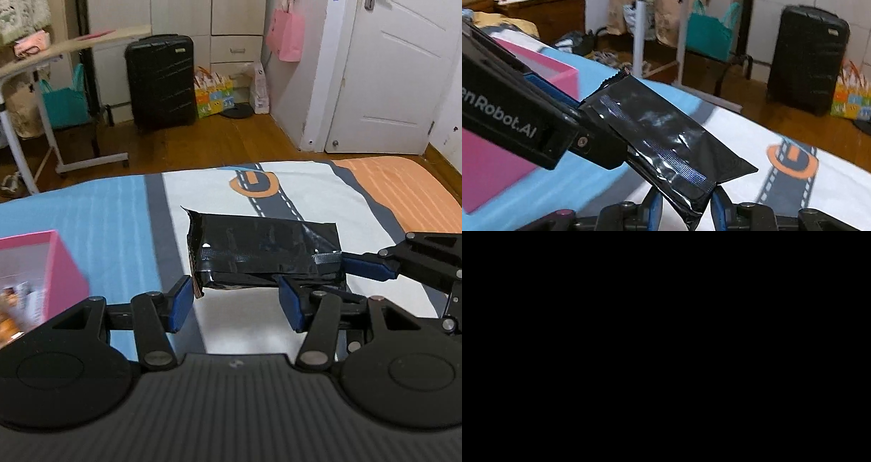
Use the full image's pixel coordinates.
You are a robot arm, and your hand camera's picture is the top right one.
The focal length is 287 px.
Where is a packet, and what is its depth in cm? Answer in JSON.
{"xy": [666, 147], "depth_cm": 12.8}
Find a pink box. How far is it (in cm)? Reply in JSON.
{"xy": [487, 169], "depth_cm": 26.2}
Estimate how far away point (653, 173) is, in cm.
12.2
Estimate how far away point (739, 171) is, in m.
0.129
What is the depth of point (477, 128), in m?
0.074
